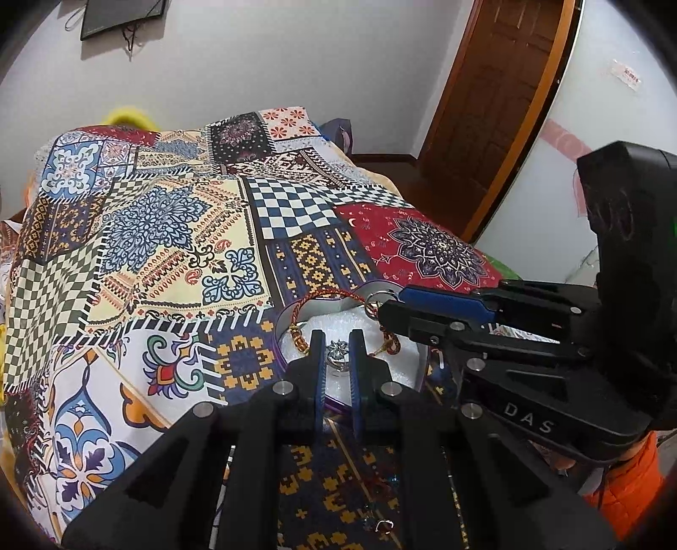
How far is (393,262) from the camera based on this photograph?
24.3 cm

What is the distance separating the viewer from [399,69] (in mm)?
1310

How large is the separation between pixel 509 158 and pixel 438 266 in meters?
0.97

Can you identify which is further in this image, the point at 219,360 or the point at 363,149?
the point at 363,149

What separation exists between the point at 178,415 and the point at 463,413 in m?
0.16

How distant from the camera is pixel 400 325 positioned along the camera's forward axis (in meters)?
0.13

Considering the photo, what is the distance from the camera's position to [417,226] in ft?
0.97

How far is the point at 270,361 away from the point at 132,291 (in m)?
0.12

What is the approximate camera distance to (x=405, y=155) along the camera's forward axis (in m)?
2.01

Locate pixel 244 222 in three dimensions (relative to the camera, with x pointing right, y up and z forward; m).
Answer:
(-0.094, 0.050, 0.241)

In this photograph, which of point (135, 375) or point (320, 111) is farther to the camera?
point (320, 111)

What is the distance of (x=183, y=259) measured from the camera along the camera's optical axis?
196 mm

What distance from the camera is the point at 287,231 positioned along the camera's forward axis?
256mm

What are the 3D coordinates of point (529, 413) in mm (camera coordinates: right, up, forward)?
(64, -48, 60)

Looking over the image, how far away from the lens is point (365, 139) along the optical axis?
168.1 centimetres

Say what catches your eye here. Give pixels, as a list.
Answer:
- silver ring (337, 355)

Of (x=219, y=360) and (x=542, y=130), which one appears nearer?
(x=219, y=360)

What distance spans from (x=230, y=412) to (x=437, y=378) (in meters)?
0.15
